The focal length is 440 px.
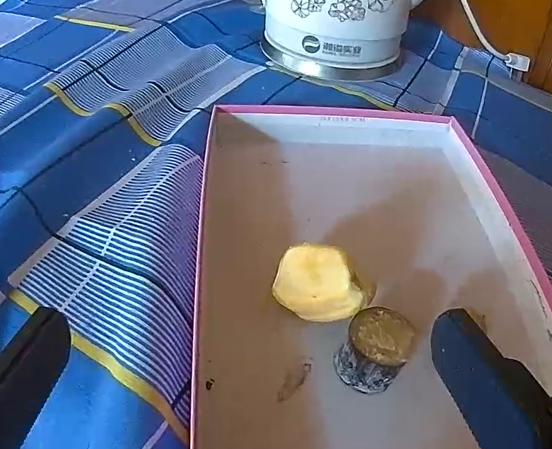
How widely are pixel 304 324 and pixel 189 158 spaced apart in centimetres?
13.8

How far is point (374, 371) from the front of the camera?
180mm

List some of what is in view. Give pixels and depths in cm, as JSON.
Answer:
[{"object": "pink-rimmed tray", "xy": [402, 121], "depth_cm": 31.5}, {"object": "cut sugarcane stub", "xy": [375, 349], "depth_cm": 18.2}]

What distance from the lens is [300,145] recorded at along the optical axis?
318mm

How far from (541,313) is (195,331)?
0.610 ft

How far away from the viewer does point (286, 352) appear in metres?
0.206

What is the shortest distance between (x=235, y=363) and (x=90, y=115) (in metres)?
0.246

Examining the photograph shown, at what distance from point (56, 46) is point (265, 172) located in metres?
0.327

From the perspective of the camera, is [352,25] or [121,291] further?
[352,25]

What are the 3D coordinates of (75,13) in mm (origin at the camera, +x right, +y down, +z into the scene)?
(-271, -283, 495)

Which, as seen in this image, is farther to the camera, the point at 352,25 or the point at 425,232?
the point at 352,25

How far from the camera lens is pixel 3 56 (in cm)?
41.1

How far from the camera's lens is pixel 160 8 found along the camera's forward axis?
51.6 centimetres

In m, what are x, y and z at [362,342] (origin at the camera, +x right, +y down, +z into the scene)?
(0.038, 0.052, 0.184)

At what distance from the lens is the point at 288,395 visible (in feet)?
0.624

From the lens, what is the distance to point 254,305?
0.222 metres

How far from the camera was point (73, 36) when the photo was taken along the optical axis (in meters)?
0.445

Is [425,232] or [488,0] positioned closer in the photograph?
[425,232]
